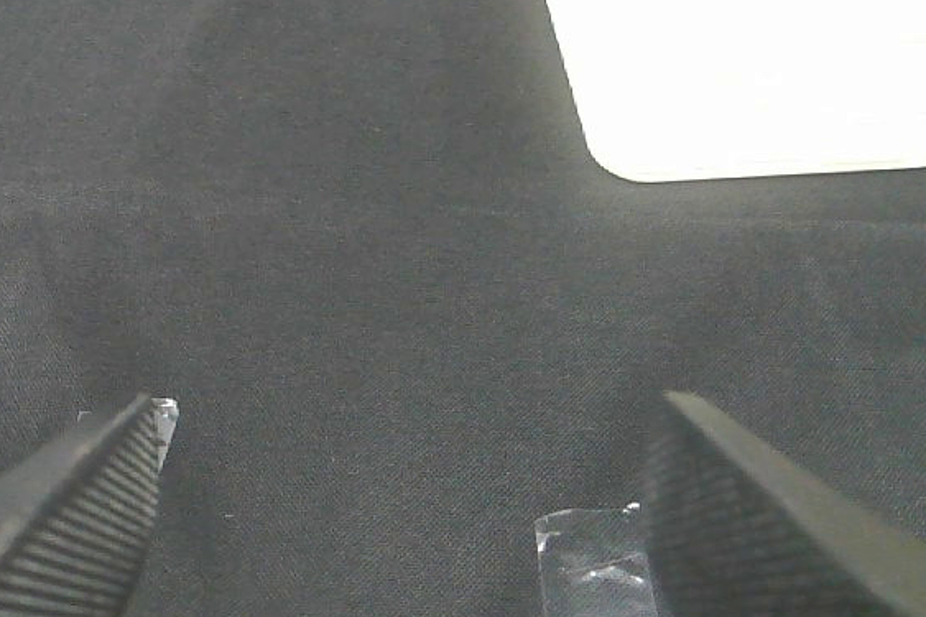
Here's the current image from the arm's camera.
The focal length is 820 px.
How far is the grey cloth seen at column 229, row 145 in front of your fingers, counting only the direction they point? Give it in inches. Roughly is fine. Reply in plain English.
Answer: For the fingertips to be even with the grey cloth, the arm must advance 16 inches.
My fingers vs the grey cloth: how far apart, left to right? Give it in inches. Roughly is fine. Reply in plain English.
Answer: The left/right gap between the gripper fingers and the grey cloth measures 4 inches left.
